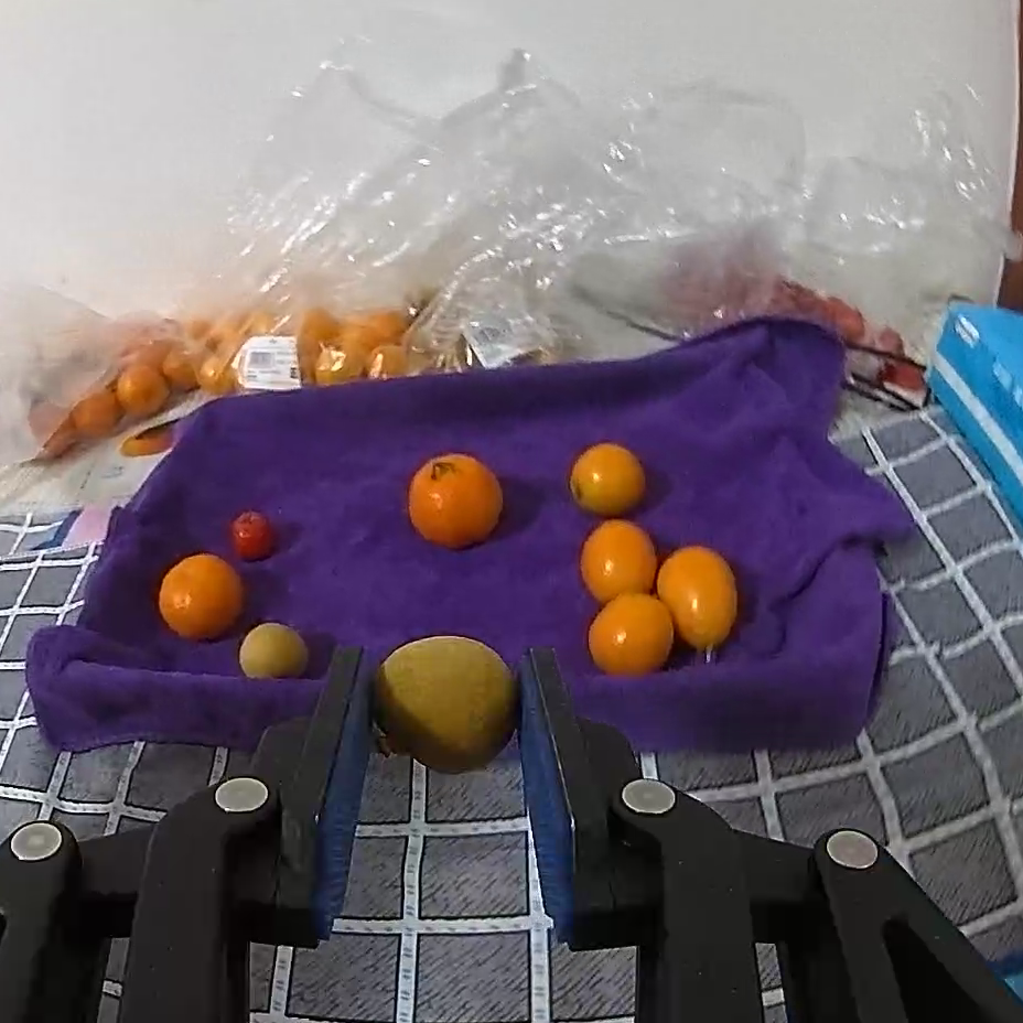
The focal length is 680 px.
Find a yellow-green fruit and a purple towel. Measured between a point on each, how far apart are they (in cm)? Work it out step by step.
Yellow-green fruit: at (447, 701), depth ≈ 11.0 cm
Purple towel: at (742, 429), depth ≈ 30.9 cm
Gap across the image ≈ 16.0 cm
Depth gap = 30.9 - 11.0 = 19.9 cm
Total distance = √(gap across the image² + depth gap²) = √(16.0² + 19.9²) = 25.5 cm
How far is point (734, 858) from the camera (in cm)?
6.3
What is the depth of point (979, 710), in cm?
19.1
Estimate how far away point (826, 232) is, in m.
0.394
